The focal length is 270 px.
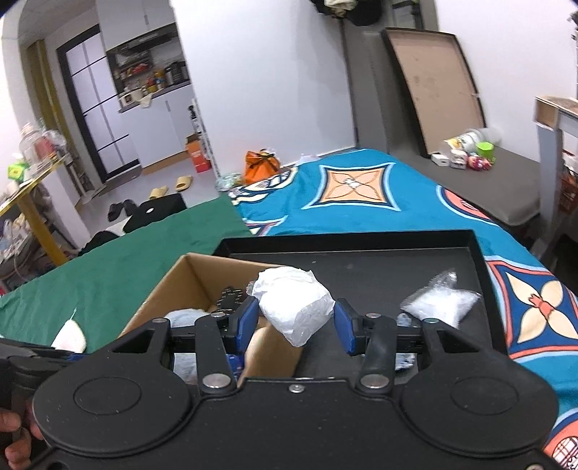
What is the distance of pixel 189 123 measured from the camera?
2.33m

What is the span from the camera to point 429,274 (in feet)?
1.12

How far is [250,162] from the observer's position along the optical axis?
56.67 inches

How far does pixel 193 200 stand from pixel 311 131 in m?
0.90

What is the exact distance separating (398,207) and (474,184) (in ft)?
0.87

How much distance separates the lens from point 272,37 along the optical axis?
1.21 metres

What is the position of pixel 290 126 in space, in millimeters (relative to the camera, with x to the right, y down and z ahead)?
(-35, -675, 1543)

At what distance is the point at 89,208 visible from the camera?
221.1 cm

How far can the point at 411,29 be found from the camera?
612 millimetres

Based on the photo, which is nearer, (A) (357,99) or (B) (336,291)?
(B) (336,291)

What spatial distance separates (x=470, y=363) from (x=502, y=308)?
0.31m

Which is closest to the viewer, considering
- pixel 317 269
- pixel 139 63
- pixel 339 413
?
pixel 339 413

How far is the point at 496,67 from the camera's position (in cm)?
56.9

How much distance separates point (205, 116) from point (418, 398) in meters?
1.60

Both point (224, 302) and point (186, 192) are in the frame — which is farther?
point (186, 192)

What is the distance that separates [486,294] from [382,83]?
0.64 m

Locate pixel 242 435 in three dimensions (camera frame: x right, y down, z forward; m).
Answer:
(-0.010, 0.037, 0.040)

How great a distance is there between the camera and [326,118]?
1.59m

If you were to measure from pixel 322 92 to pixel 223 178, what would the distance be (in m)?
0.80

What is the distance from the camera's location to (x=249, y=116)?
1435 mm

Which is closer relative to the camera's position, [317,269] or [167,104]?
[317,269]

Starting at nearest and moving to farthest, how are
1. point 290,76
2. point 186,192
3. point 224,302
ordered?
point 224,302, point 290,76, point 186,192

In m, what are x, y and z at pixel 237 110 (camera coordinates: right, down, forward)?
(-0.335, -0.725, 1.395)
